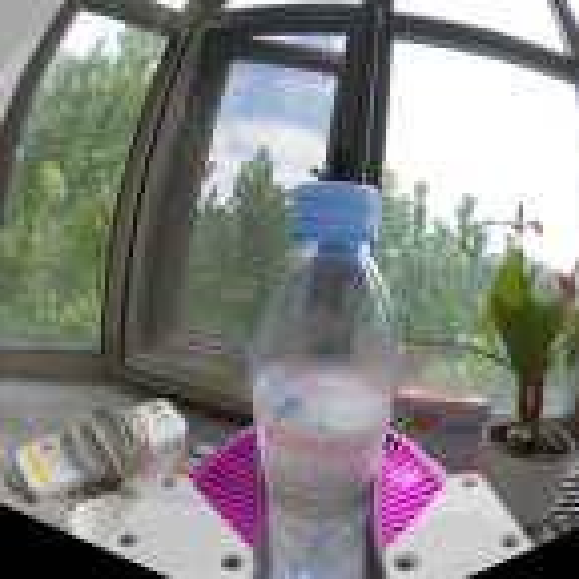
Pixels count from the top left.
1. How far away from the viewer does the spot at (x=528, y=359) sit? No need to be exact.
Looks like 39 centimeters.
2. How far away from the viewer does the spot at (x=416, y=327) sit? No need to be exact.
Looks like 79 centimeters.
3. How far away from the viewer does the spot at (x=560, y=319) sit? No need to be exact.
Looks like 45 centimeters.
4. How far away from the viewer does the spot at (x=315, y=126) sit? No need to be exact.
Looks like 83 centimeters.
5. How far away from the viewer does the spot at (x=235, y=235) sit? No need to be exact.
Looks like 87 centimeters.
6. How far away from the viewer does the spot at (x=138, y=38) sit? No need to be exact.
Looks like 83 centimeters.
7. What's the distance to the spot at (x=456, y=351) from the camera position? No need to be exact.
Estimated at 77 centimeters.
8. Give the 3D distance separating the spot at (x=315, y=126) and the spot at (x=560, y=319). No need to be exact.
Estimated: 71 centimeters.
